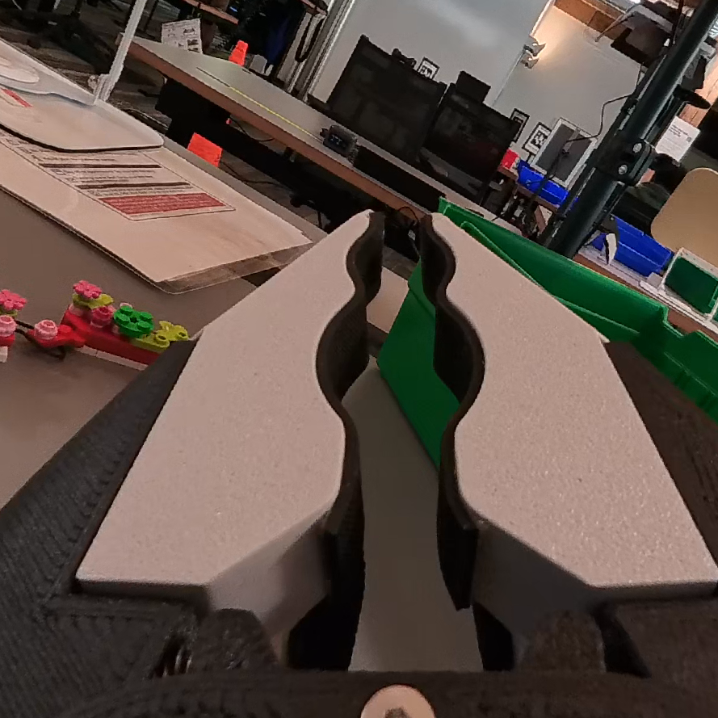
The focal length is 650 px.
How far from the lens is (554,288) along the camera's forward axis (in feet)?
1.321

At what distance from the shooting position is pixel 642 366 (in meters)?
0.089

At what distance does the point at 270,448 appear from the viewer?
8.2 centimetres

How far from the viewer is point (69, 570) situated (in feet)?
0.234

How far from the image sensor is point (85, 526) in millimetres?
75
